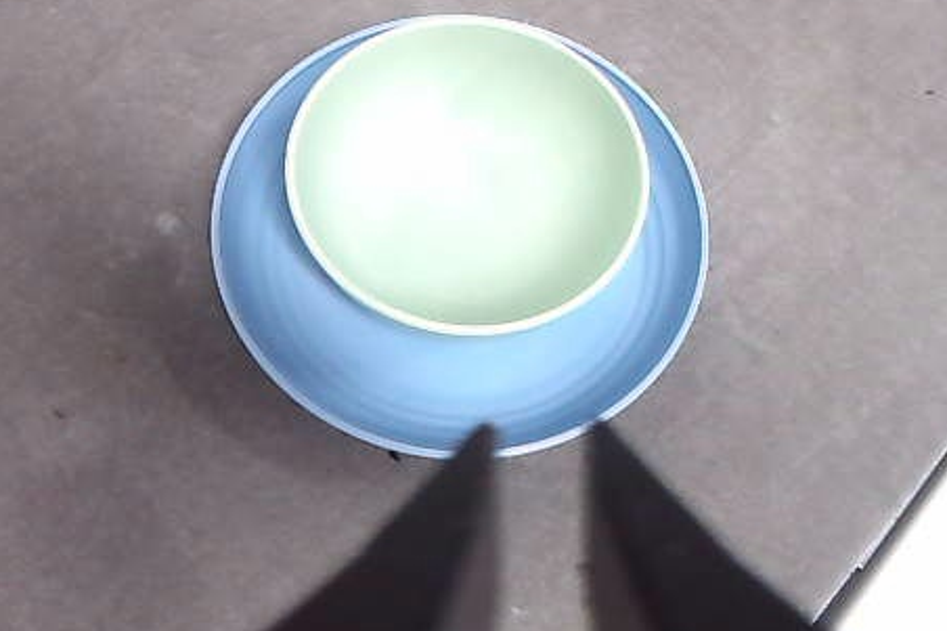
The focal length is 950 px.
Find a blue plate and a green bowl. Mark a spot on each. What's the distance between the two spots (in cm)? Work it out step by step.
Blue plate: at (409, 388), depth ≈ 36.7 cm
Green bowl: at (470, 166), depth ≈ 41.5 cm
Difference in the image plane ≈ 9.1 cm
Depth difference = 41.5 - 36.7 = 4.8 cm
Straight-line distance = sqrt(difference in the image plane^2 + depth difference^2) = sqrt(9.1^2 + 4.8^2) = 10.3 cm
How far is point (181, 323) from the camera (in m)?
0.379
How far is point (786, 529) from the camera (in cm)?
37.4
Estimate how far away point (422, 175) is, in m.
0.410
